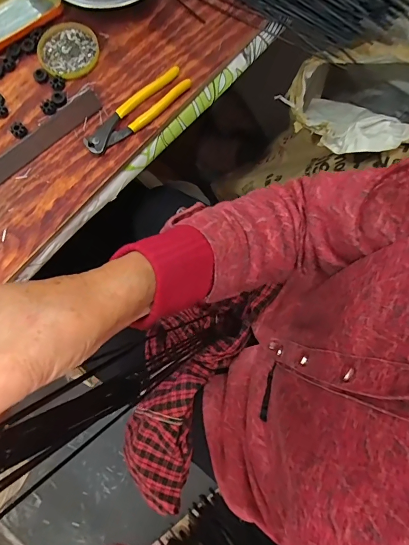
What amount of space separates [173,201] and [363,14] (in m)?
0.41

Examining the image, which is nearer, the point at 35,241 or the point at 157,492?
the point at 35,241

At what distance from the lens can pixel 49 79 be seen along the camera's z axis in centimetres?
49.6

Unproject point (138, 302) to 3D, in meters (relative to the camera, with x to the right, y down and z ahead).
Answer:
(-0.040, 0.018, 0.219)

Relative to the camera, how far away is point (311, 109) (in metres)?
0.71

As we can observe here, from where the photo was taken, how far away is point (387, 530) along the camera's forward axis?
19.0 cm

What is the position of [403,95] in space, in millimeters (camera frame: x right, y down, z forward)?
(408, -366, 754)

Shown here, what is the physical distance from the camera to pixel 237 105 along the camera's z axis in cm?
113.2

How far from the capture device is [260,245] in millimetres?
295

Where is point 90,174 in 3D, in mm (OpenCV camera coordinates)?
(-155, -135, 486)

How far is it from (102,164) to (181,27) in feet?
0.79

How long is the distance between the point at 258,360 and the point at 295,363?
133 mm

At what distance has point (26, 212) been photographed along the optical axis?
467 millimetres

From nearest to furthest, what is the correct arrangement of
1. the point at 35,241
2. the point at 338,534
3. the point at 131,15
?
the point at 338,534 < the point at 35,241 < the point at 131,15

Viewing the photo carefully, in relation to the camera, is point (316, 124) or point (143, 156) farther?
point (316, 124)

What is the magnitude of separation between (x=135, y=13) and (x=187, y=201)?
0.31 metres

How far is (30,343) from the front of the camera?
0.569ft

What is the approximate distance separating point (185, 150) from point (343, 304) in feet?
3.38

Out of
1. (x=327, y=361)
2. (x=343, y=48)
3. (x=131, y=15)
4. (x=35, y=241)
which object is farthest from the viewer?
(x=343, y=48)

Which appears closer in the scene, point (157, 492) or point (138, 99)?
point (138, 99)

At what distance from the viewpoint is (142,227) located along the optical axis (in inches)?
26.55

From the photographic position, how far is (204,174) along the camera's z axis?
4.104 feet

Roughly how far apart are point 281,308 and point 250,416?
0.16 m
